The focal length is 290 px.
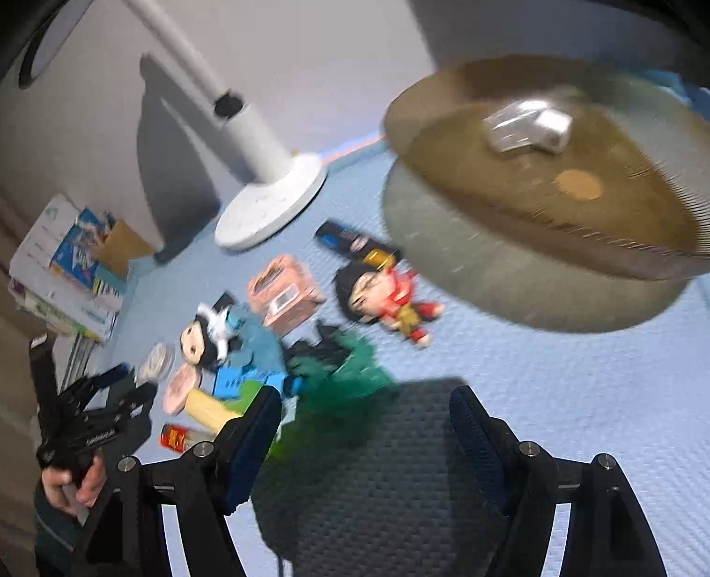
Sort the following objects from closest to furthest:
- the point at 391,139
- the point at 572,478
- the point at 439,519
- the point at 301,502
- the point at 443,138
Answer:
the point at 572,478 < the point at 439,519 < the point at 301,502 < the point at 391,139 < the point at 443,138

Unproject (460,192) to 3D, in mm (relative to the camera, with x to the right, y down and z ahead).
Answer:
(43, -40, 108)

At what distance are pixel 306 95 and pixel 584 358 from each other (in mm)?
392

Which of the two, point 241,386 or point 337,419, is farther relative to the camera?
point 241,386

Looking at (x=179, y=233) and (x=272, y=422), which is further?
(x=179, y=233)

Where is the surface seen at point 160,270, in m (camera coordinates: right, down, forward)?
(-0.330, -0.037, 0.410)

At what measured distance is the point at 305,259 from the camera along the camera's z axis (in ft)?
0.802

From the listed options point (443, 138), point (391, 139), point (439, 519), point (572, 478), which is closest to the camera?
point (572, 478)

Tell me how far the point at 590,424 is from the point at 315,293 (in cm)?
18.8

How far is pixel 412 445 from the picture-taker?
0.128 meters

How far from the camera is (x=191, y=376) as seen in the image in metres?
0.216

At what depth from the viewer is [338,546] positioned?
10.8cm

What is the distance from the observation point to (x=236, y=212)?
13.27 inches

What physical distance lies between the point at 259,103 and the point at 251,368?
1.099ft

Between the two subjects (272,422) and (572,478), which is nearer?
(572,478)

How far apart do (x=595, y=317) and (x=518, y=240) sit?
0.072m

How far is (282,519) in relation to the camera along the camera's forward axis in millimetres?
129

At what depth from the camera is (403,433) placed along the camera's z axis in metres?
0.134

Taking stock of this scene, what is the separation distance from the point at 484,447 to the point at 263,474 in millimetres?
145

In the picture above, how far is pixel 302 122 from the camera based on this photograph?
1.119ft

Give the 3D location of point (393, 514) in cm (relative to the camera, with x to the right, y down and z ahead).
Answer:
(1.9, 11.2, 11.0)

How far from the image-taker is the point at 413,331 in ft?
0.503

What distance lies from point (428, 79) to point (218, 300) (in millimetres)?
280
